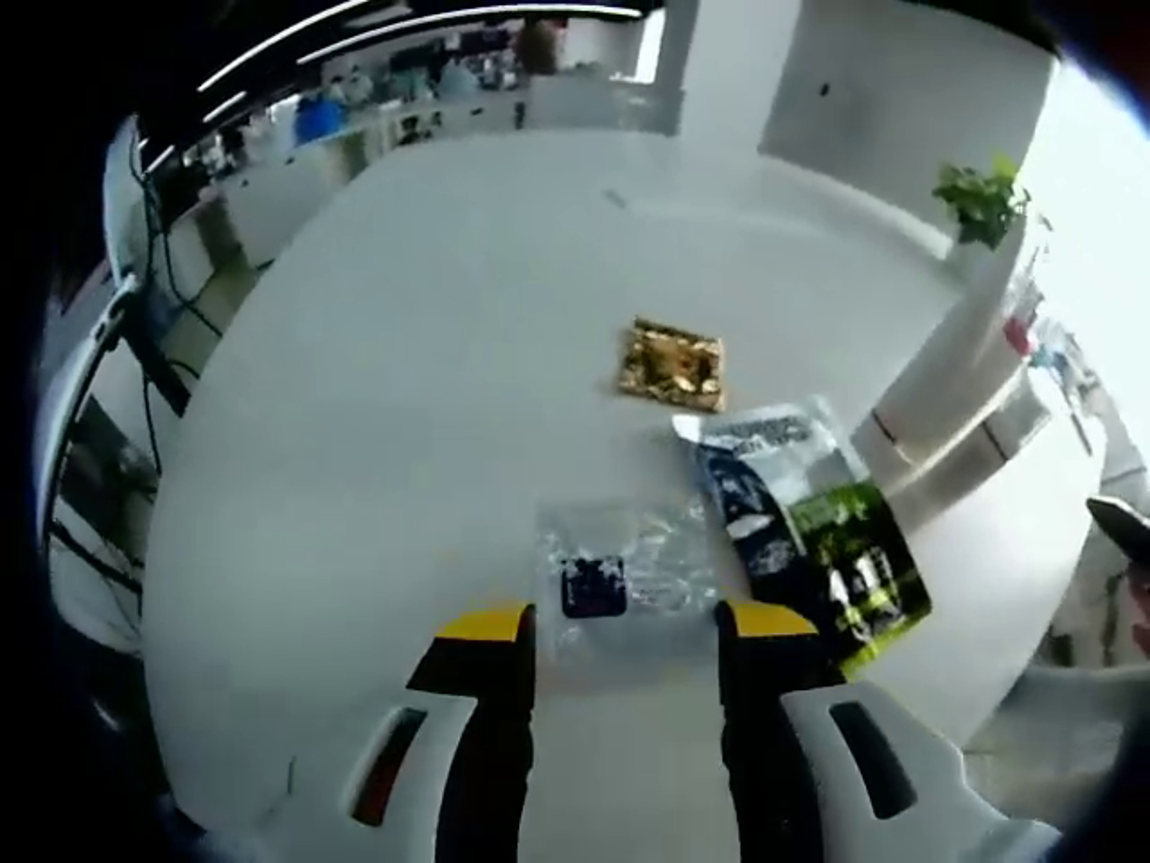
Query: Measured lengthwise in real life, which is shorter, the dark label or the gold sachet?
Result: dark label
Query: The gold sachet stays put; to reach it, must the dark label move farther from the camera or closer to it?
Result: farther
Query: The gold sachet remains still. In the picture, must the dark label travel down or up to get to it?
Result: up
